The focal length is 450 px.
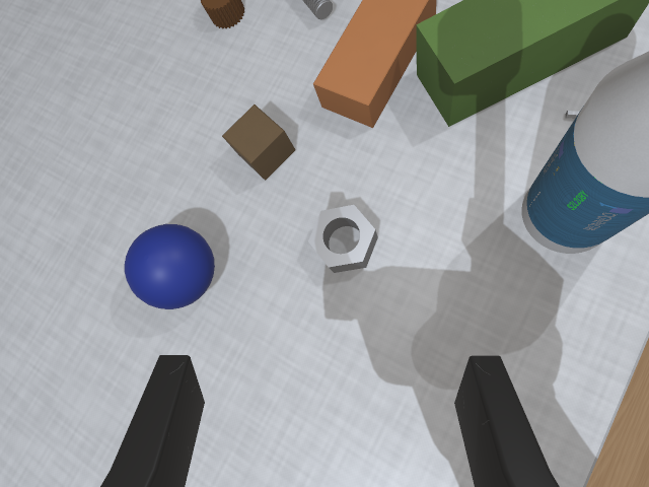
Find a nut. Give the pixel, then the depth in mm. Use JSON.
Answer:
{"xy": [333, 224], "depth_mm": 299}

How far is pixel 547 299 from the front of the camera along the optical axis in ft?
0.897

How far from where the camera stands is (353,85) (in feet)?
0.986

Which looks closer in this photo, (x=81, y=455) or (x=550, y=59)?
(x=550, y=59)

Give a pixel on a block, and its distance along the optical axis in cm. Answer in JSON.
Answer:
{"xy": [511, 47], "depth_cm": 26.2}

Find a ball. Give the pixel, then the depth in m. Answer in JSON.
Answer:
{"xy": [169, 266], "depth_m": 0.271}

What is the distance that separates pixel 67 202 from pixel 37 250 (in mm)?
44

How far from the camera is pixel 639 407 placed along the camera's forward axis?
3.457 feet

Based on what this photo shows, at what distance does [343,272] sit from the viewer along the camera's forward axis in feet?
0.994

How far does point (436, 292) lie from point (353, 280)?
55mm

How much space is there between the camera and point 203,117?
0.357 meters

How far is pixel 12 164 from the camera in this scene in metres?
0.384

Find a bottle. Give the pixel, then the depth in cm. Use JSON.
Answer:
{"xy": [596, 167], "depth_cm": 18.1}

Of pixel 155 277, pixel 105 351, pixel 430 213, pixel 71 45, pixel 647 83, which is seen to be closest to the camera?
pixel 647 83

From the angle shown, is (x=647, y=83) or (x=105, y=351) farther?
(x=105, y=351)

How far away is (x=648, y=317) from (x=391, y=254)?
6.02 inches

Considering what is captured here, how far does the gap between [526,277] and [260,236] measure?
180mm

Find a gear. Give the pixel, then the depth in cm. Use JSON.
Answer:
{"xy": [224, 11], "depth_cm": 35.6}

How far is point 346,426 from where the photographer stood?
279 mm

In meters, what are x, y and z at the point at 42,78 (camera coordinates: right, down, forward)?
(-0.254, -0.148, 0.402)

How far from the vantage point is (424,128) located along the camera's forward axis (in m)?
0.317

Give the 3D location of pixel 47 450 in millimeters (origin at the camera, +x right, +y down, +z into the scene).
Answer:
(-195, 146, 314)
